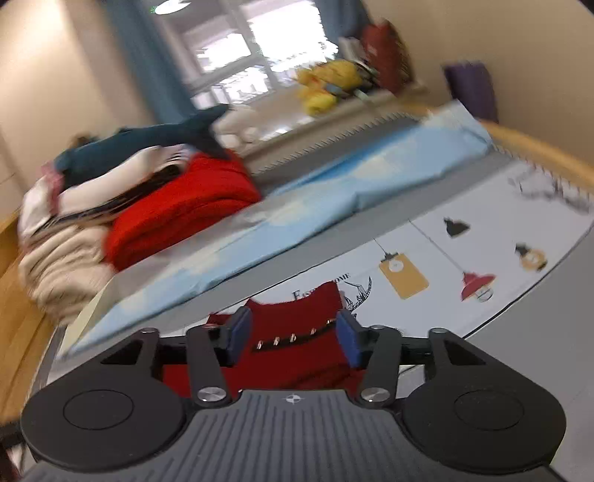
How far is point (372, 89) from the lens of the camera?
1.242 meters

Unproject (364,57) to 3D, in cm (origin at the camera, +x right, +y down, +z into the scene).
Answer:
(38.4, -106.1, 123.5)

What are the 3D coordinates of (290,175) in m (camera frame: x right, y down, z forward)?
(-0.016, -0.303, 1.119)

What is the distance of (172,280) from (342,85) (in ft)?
3.872

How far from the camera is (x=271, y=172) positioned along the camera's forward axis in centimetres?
125.5

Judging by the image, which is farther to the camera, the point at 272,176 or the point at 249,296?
the point at 272,176

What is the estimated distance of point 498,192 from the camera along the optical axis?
1.778ft

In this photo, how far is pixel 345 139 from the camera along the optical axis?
1199mm

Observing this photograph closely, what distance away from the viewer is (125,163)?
82.1cm

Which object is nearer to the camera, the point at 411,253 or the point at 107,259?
the point at 411,253

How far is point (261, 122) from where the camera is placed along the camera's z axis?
54.70 inches

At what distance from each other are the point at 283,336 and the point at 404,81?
1322 mm

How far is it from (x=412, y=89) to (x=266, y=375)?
140.9 centimetres

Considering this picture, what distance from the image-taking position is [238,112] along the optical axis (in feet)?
4.044

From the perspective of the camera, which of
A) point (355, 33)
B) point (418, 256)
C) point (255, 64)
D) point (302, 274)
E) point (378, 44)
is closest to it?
point (418, 256)

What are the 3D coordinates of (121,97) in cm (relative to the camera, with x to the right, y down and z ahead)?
(-97.0, -85.2, 115.9)

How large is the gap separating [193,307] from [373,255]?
0.485 metres

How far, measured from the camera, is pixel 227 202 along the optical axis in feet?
2.732

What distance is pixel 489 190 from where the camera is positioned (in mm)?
560

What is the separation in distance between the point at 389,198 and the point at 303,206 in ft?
0.840

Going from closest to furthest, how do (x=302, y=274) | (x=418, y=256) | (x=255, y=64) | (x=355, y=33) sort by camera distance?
(x=418, y=256)
(x=302, y=274)
(x=355, y=33)
(x=255, y=64)

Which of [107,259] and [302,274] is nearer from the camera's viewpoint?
[302,274]

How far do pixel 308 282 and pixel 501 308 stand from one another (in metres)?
0.397
